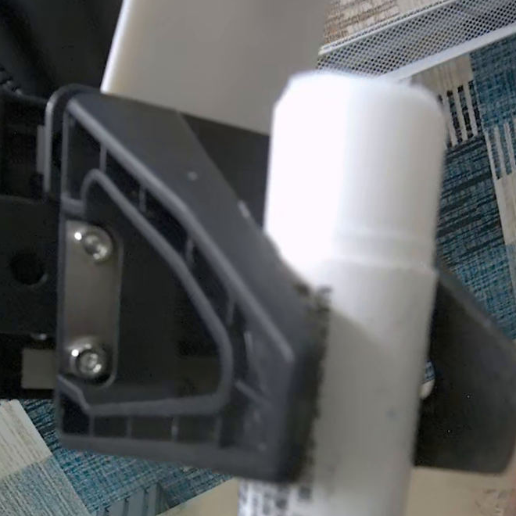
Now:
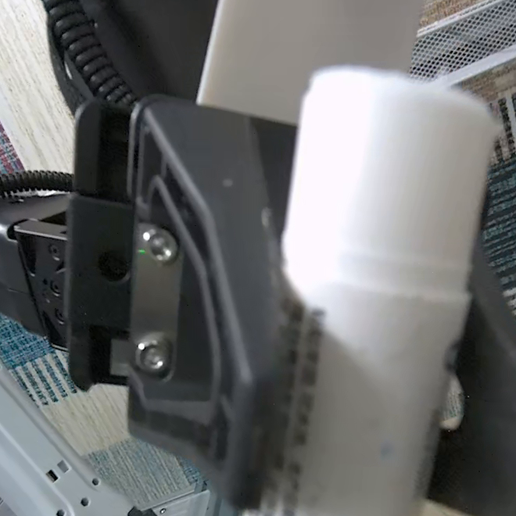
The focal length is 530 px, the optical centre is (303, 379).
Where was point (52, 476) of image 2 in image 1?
out of view
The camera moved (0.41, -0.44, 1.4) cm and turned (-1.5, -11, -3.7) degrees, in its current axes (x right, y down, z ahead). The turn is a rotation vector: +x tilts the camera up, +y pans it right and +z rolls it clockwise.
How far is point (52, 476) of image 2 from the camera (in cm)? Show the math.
Match in image 1: out of view, so can't triangulate
Estimated depth ≈ 39.6 cm
